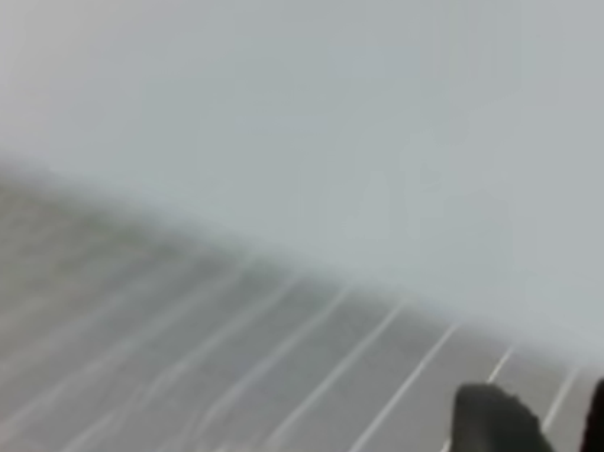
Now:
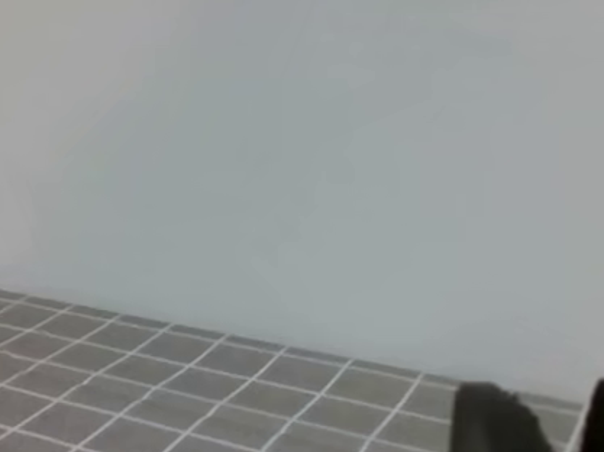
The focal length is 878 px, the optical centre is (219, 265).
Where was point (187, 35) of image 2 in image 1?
[277, 11]
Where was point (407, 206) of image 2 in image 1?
[429, 169]
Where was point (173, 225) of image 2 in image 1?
[242, 156]
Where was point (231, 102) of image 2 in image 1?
[304, 69]
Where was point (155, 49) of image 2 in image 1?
[249, 18]
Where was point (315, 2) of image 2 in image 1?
[382, 4]
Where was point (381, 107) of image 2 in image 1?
[421, 93]
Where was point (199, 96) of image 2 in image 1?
[279, 60]
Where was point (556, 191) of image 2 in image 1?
[541, 175]
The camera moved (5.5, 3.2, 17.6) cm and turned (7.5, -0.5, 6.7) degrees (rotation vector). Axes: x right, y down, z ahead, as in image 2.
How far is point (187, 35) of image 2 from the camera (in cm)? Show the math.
In image 1: (277, 11)
Lens distortion: small
Corrected for the turn = (277, 11) rotated by (-7.5, 0.5, -6.7) degrees = (260, 126)
Shift in y = 126 - 35 = 91 px
Pixels from centre = 126 - 265 = -139 px
Depth = (focal length * move down - pixels from centre * move ahead) / shift = (878 * 3.2 - (-139) * 17.6) / 91 = (2809.6 - (-2446.4)) / 91 = 5256 / 91 = 57.8 cm
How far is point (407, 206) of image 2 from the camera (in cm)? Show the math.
In image 1: (429, 169)
Lens distortion: small
Corrected for the turn = (429, 169) rotated by (-7.5, 0.5, -6.7) degrees = (430, 260)
Shift in y = 260 - 206 = 54 px
Pixels from centre = 260 - 265 = -5 px
Depth = (focal length * move down - pixels from centre * move ahead) / shift = (878 * 3.2 - (-5) * 17.6) / 54 = (2809.6 - (-88)) / 54 = 2897.6 / 54 = 53.7 cm
